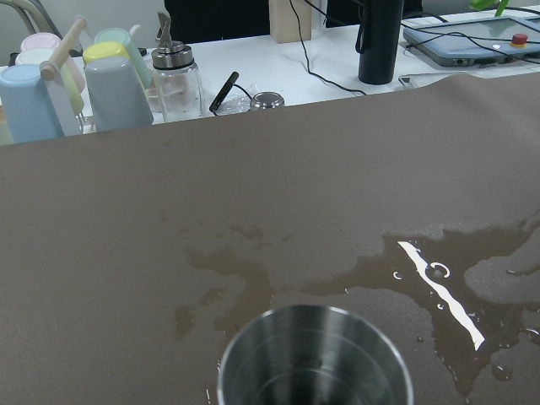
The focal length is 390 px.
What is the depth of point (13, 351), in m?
0.24
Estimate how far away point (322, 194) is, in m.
0.35
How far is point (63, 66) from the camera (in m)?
0.53
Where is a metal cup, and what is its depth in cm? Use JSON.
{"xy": [314, 359], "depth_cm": 20.7}
